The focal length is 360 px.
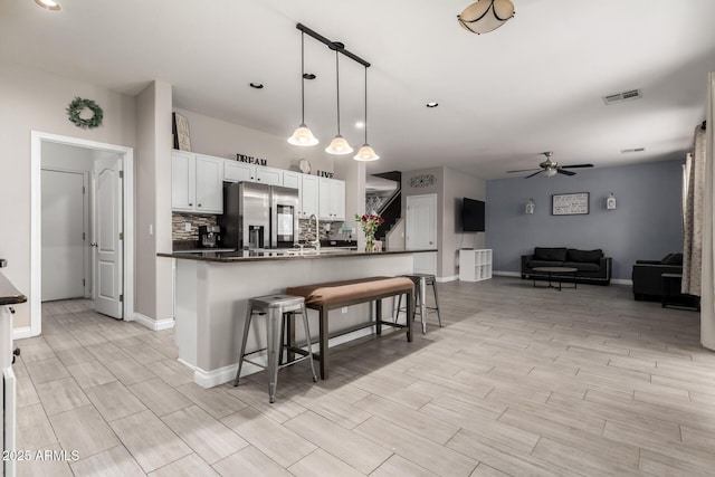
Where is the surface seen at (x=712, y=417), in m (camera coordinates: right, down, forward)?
(2.19, 1.11, 2.20)

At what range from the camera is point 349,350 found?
289 cm

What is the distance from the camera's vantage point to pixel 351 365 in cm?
304

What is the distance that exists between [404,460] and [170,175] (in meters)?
3.92

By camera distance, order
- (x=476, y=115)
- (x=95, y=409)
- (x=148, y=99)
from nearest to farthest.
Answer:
1. (x=95, y=409)
2. (x=148, y=99)
3. (x=476, y=115)

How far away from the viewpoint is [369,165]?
28.2ft

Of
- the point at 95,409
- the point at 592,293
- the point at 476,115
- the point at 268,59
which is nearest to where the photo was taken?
the point at 95,409

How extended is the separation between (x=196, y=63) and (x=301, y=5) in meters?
1.48

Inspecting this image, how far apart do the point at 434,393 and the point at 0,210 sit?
4.48 meters

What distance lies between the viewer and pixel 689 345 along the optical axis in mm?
3660

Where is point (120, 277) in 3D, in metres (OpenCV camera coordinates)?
(-2.98, 0.49, 4.46)

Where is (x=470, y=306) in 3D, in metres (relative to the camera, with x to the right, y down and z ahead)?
(1.78, 1.07, 5.60)

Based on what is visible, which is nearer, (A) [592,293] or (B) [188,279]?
(B) [188,279]

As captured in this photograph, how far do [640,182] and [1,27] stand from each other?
35.9 feet

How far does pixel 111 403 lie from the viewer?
2305 mm

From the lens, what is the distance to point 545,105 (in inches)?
182

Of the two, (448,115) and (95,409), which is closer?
(95,409)

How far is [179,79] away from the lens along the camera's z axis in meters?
3.94

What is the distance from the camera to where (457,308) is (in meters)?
5.41

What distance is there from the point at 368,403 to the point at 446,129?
4.54 metres

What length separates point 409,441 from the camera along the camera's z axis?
6.30 ft

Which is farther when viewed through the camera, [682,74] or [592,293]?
[592,293]

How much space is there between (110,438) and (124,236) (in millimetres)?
3193
